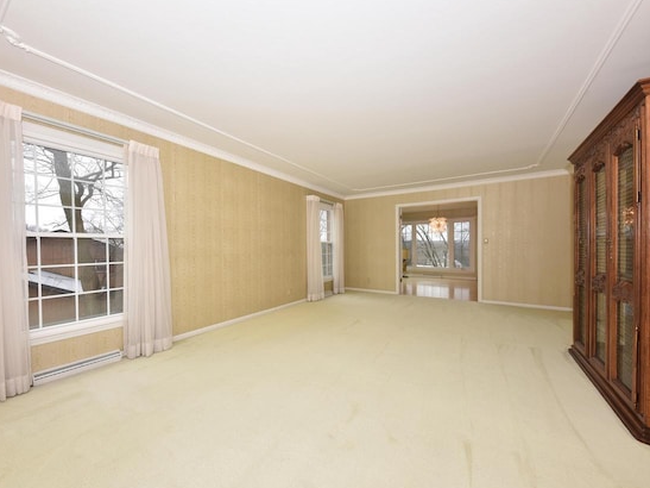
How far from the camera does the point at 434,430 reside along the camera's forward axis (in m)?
1.84

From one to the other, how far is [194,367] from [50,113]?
2786 millimetres

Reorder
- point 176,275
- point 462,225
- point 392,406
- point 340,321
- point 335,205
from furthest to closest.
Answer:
1. point 462,225
2. point 335,205
3. point 340,321
4. point 176,275
5. point 392,406

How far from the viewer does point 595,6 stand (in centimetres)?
174

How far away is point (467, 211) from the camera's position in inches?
415

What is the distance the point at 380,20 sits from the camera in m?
1.78

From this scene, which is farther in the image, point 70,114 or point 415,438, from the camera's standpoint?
point 70,114

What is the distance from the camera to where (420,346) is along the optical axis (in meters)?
3.37

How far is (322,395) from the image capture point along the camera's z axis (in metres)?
2.22

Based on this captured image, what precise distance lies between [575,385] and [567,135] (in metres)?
3.12

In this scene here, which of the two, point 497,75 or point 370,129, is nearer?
point 497,75

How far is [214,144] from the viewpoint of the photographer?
3767mm

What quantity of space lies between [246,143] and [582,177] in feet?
12.8

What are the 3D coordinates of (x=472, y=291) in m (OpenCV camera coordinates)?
(3.97, 1.28, 7.65)

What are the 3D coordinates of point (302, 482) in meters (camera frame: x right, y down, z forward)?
(-0.12, 1.24, 1.40)

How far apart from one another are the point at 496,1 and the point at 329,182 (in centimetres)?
457

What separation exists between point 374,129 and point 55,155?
135 inches

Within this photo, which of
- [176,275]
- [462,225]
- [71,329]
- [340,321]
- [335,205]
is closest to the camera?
[71,329]

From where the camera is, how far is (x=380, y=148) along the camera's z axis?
412cm

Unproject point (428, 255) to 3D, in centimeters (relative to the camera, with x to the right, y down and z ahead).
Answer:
(434, 48, 1186)

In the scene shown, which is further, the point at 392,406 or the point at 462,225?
the point at 462,225

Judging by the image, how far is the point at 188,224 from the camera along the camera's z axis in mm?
3574

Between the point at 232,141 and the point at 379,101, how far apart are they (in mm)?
2026
